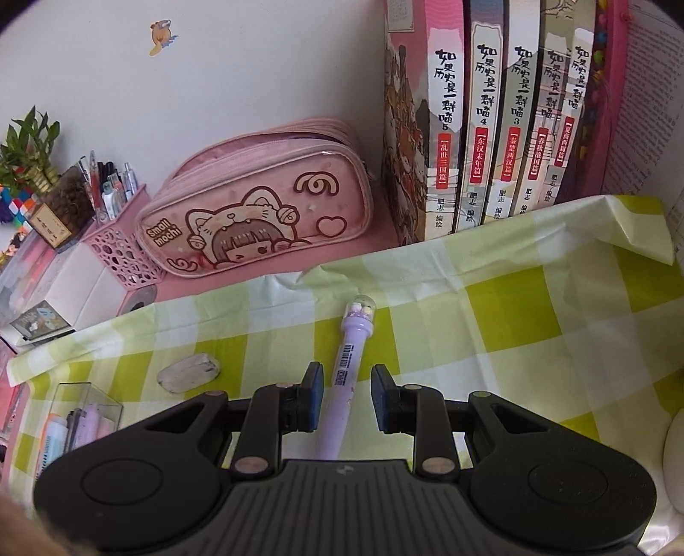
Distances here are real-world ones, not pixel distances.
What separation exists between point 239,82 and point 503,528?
0.334 meters

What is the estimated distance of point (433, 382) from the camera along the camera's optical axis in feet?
0.584

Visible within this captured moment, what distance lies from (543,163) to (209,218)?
245 millimetres

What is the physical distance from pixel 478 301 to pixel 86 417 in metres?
0.316

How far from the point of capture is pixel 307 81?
0.243m

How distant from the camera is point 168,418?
0.068m

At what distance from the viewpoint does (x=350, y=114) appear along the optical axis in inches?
10.61

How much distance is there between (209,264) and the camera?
0.284 m

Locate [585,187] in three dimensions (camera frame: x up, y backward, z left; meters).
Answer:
(0.085, -0.185, -0.189)

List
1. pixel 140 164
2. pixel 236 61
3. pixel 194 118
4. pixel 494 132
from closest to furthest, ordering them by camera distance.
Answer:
pixel 494 132 → pixel 236 61 → pixel 194 118 → pixel 140 164

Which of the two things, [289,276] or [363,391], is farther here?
[289,276]

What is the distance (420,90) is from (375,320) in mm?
148

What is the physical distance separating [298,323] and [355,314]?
0.052m

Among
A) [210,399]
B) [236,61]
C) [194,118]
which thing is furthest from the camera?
[194,118]

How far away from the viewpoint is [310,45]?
21.6cm

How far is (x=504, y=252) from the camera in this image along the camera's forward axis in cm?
17.2

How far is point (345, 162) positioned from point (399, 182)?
0.044 meters

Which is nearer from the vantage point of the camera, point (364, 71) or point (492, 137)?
point (492, 137)

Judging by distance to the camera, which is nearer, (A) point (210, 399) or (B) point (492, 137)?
(A) point (210, 399)

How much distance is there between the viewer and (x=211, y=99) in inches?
9.66

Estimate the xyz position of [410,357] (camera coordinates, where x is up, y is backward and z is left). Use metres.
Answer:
(-0.037, -0.193, -0.042)

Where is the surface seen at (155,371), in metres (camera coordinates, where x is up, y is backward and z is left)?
(-0.066, -0.242, 0.167)

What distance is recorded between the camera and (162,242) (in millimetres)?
262
